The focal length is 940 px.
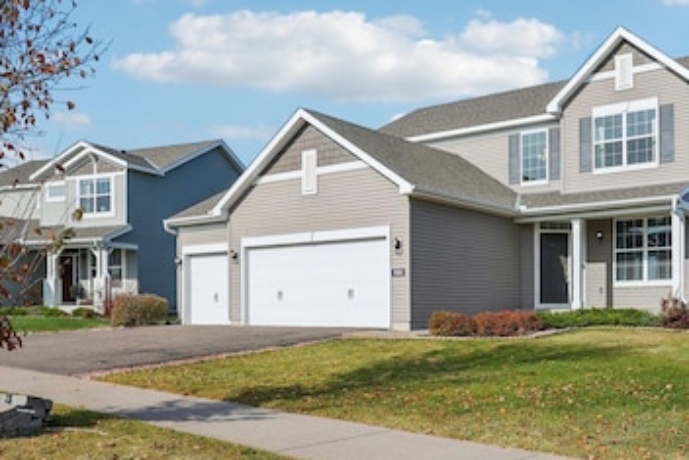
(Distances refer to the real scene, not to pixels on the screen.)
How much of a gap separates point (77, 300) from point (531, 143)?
21787 millimetres

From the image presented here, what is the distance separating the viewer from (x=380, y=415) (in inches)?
450

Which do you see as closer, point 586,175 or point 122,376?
point 122,376

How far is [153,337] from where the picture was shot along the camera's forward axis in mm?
23063

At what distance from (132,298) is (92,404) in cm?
1631

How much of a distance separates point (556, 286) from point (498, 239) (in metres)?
2.45

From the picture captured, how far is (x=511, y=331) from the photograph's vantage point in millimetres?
20758

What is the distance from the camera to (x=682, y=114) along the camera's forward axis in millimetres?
23752

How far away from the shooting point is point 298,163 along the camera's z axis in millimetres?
25761

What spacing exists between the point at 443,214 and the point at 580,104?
550 cm

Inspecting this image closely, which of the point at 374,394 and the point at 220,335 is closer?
the point at 374,394

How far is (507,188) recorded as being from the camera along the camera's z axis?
91.0 feet

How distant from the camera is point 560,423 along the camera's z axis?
34.1 feet

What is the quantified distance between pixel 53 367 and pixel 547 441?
1044 centimetres

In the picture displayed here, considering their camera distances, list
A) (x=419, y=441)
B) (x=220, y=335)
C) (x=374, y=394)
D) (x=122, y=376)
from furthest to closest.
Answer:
1. (x=220, y=335)
2. (x=122, y=376)
3. (x=374, y=394)
4. (x=419, y=441)

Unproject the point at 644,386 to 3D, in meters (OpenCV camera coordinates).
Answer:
(4.05, 2.11, 12.60)

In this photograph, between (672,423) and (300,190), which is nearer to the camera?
(672,423)

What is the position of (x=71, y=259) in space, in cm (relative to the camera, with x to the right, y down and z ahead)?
(-1179, 122, 4199)

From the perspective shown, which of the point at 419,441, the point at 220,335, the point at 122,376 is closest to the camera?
the point at 419,441

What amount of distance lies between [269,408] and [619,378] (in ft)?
16.2

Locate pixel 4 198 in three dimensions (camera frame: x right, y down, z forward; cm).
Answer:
(-1626, -156, 4653)

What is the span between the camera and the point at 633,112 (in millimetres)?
24874

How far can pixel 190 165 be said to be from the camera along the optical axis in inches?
1641
